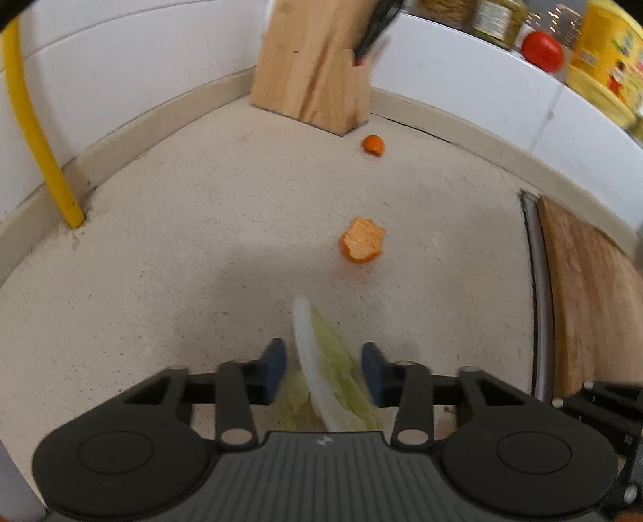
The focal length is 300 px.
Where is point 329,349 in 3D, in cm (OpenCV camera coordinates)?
(0.3, 3.8, 16.1)

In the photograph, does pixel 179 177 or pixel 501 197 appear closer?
pixel 179 177

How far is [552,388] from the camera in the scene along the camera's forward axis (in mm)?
165

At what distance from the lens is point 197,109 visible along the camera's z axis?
32.5 cm

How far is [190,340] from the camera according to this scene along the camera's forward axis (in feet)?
0.548

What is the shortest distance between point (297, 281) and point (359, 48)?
0.275m

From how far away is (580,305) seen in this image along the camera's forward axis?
0.636ft

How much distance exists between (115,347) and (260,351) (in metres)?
0.097

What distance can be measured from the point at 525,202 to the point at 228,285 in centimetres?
35.3

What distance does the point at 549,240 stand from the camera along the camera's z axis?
24.9 cm

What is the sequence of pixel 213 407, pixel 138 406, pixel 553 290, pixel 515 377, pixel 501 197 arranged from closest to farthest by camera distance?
pixel 138 406 < pixel 213 407 < pixel 515 377 < pixel 553 290 < pixel 501 197

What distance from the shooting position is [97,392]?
134 millimetres

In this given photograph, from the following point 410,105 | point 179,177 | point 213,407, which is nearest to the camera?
point 213,407

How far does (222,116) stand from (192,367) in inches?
13.25

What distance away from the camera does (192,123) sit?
1.080ft

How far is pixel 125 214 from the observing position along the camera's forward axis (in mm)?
221

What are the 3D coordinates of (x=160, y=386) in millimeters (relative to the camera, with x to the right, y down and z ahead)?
(-50, 33, 79)

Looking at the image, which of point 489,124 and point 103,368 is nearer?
point 103,368

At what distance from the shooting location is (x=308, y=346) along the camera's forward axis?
6.31 inches

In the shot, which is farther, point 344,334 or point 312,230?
point 312,230

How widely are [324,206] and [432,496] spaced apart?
234 mm

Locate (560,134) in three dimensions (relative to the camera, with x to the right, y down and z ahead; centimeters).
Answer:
(33.8, -20.8, 28.8)
